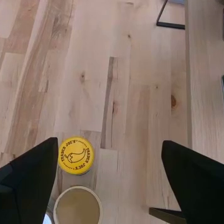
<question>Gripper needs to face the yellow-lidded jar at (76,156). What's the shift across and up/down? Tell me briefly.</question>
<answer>About 1.3 in to the left and 3.4 in down.</answer>
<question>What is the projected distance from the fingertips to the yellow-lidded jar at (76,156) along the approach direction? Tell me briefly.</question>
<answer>5.0 in along the approach axis.</answer>
